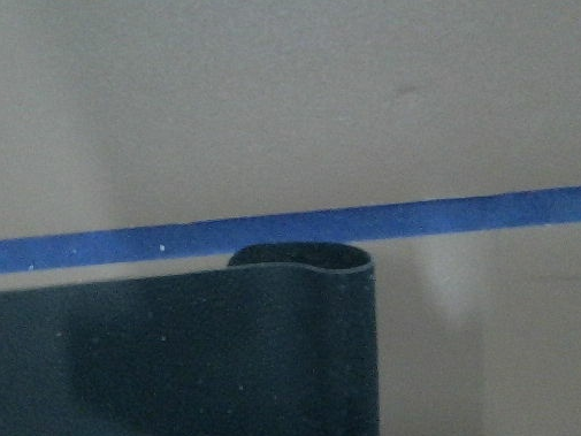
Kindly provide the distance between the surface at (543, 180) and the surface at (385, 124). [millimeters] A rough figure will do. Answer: 48
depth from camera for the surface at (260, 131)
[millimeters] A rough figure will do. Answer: 151
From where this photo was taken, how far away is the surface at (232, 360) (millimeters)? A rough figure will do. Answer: 152
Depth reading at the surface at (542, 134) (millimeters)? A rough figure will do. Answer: 148
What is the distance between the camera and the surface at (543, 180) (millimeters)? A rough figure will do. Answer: 150
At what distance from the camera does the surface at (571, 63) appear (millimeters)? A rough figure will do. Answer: 144
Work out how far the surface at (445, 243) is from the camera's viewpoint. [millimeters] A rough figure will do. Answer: 155
